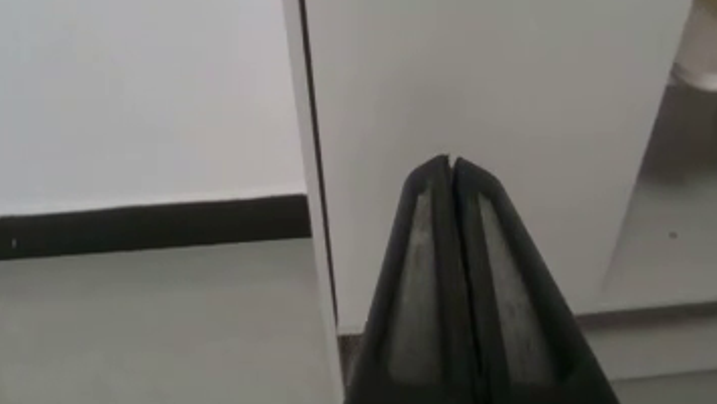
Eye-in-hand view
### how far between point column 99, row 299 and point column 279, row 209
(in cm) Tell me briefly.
Roughly 24.7cm in a straight line.

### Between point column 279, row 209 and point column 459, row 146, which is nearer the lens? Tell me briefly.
Point column 459, row 146 is nearer.

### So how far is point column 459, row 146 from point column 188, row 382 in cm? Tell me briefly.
The distance is about 45.7cm.

